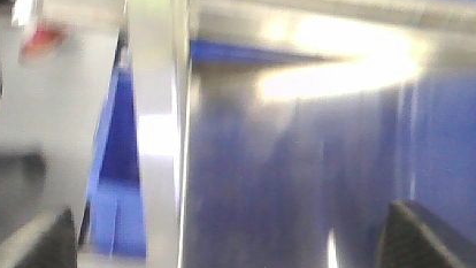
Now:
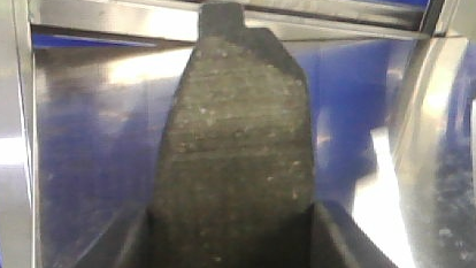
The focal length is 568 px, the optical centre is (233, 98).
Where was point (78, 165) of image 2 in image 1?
[227, 192]
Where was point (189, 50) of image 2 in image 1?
[349, 64]
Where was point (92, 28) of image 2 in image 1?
[250, 37]
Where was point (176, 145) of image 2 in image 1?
moved
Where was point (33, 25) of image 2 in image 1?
[192, 35]
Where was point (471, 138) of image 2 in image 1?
out of view
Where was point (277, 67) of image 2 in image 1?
moved
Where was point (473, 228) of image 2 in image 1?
out of view
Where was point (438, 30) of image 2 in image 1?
out of view
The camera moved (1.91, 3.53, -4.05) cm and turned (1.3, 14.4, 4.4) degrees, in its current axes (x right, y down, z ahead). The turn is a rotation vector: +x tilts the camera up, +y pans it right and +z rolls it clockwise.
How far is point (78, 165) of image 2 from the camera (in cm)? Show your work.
In image 1: (227, 192)
Lens distortion: small
Without the rotation = (227, 192) rotated by (-1.3, -14.4, -4.4) degrees = (89, 215)
Parallax in y = 215 - 165 = 50 px
Pixels from centre = 215 - 98 = 117 px
Depth = (focal length * move down - pixels from centre * move ahead) / parallax = (568 * 3.53 - 117 * (-4.05)) / 50 = (2005.04 - (-473.85)) / 50 = 2478.89 / 50 = 49.6 cm
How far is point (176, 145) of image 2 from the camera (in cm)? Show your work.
In image 1: it moved, so can't triangulate
Estimated depth: about 11.5 cm
